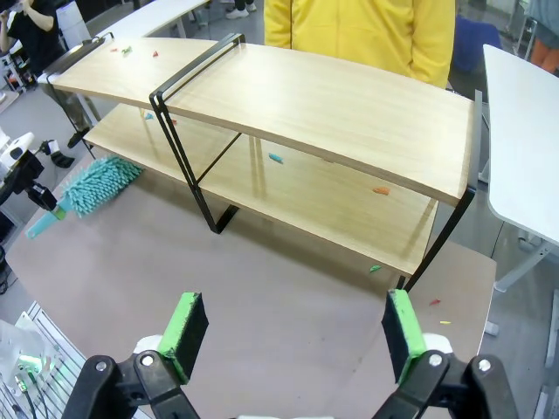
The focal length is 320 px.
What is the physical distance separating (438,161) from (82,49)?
3.449 feet

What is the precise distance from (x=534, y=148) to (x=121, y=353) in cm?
127.4

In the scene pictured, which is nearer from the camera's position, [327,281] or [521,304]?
[327,281]

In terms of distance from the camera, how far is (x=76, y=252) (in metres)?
0.829

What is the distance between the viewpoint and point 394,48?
0.613 m

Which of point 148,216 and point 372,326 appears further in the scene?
point 148,216

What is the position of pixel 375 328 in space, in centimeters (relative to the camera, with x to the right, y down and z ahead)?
(20.6, 22.4, 60.6)

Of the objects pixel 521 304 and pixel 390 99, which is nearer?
pixel 390 99

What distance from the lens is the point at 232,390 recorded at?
1.856 feet

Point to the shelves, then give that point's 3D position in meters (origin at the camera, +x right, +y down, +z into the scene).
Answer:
(332, 97), at (0.094, -0.198, 0.487)

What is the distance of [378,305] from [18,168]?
79.9cm

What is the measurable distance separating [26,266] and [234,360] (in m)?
0.803

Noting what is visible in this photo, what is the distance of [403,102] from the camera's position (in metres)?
0.463

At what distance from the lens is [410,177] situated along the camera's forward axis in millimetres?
372

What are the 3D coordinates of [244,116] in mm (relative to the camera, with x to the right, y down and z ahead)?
(-48, -162, 482)

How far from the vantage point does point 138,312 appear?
67.1 centimetres

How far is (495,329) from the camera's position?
3.593 feet

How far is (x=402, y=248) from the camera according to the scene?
55.7 cm
